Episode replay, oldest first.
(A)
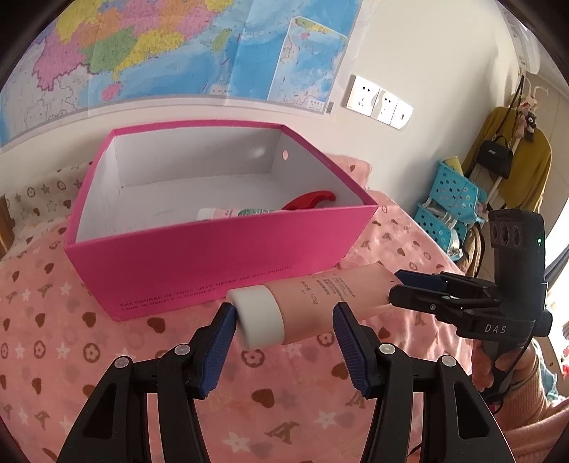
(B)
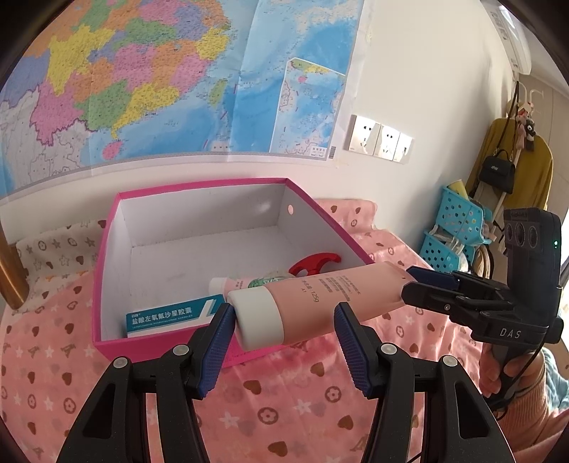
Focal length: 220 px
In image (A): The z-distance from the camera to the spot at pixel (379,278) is 17.4 cm.
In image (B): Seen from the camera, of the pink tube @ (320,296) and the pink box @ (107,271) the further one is the pink box.
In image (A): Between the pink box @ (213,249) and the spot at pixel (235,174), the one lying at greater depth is the spot at pixel (235,174).
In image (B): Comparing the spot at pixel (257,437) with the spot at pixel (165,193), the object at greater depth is the spot at pixel (165,193).
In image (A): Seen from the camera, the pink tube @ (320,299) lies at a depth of 13.1 cm.
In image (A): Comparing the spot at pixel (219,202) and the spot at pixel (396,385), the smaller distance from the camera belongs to the spot at pixel (396,385).
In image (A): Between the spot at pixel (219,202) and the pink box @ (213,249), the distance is 17.9 cm.
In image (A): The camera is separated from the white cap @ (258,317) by 11.3 cm.
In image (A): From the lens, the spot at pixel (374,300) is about 15.8 cm away.
